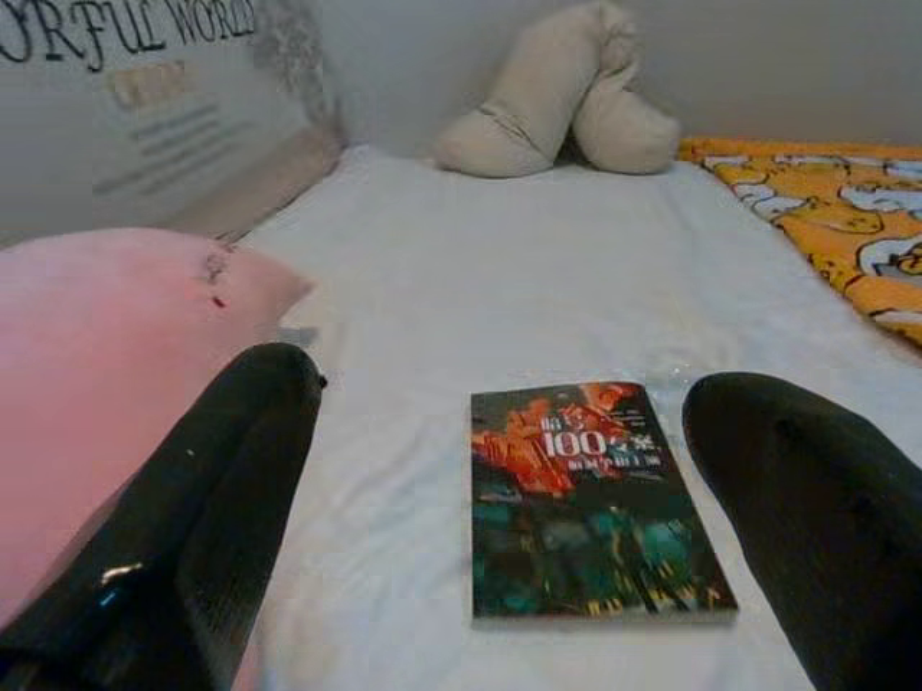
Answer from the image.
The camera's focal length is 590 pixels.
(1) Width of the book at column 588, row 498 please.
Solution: 14.6 cm
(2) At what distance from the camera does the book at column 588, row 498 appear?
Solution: 39.6 cm
